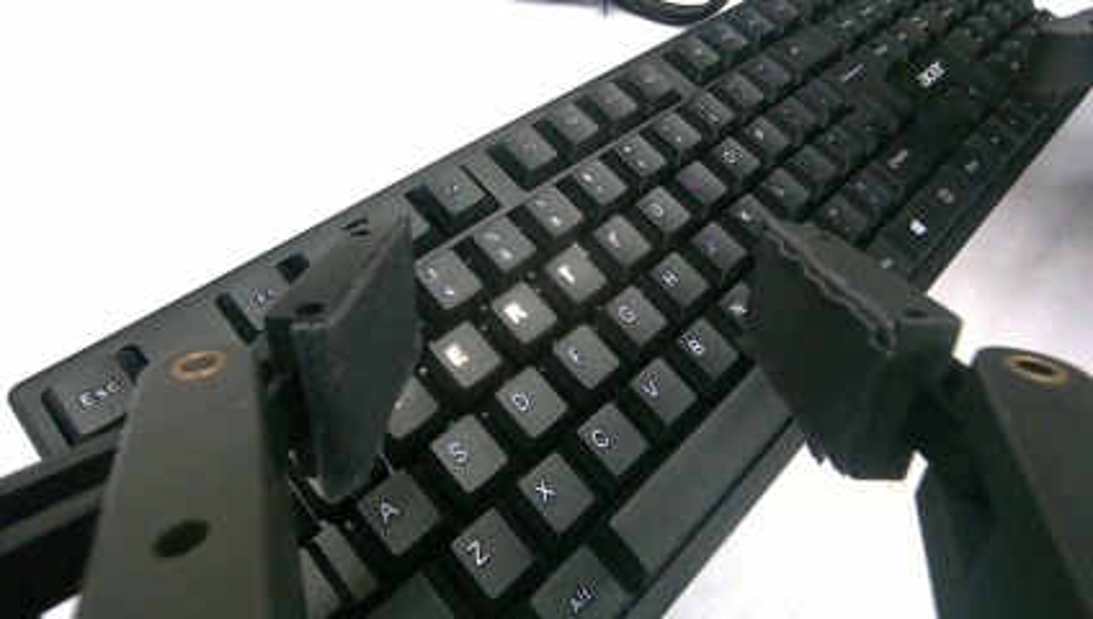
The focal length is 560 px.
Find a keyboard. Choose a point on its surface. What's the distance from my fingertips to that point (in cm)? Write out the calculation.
Where the fingertips would meet: pixel (571, 285), depth ≈ 10.8 cm
Keyboard: pixel (828, 114), depth ≈ 20.5 cm
Forward = object depth - fingertip depth = 20.5 - 10.8 = 9.7 cm
Right of the fingertips ≈ 9.9 cm
Down from the fingertips ≈ -6.7 cm
Distance = √(forward² + right² + down²) = √(9.7² + 9.9² + (-6.7)²) = 15.4 cm
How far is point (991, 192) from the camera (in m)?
0.210
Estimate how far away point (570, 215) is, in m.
0.160
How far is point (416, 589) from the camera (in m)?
0.112
